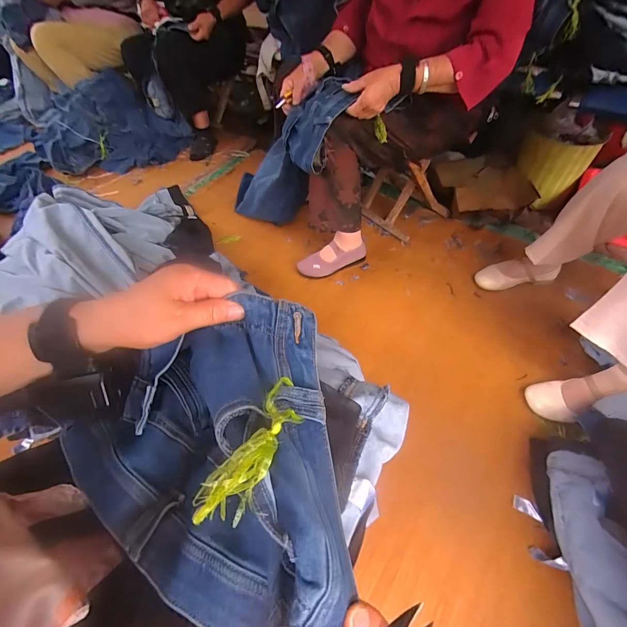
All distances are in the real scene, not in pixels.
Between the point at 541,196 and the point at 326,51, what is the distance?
2.843 ft

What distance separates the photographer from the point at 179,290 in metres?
0.290

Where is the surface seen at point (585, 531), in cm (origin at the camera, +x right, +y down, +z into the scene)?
(43.9, 35.0, 54.6)

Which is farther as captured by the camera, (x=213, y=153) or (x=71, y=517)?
(x=213, y=153)

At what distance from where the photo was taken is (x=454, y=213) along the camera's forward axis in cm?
120.1

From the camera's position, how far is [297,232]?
1181 mm

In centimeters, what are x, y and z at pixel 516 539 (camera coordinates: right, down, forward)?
(37.6, 42.0, 63.0)

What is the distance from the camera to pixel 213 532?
0.258m

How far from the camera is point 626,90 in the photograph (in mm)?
909

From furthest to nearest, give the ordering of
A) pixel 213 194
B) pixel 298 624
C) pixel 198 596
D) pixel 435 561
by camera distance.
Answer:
pixel 213 194, pixel 435 561, pixel 198 596, pixel 298 624

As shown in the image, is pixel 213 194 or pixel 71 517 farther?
pixel 213 194

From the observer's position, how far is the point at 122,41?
1.296 metres

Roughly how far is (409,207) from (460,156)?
0.897 ft

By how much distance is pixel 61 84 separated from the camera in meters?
1.391

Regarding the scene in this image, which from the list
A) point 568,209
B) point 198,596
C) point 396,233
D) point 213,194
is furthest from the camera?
point 213,194

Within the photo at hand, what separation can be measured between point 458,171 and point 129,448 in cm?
136.9

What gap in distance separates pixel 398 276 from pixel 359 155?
0.361 metres

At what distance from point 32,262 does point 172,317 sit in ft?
2.177

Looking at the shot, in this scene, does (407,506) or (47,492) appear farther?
(407,506)

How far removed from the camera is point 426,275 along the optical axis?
3.444 feet

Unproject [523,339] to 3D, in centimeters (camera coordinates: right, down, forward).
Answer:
(56.7, 7.0, 91.7)

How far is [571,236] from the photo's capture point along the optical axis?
2.545 ft

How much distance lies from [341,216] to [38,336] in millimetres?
797
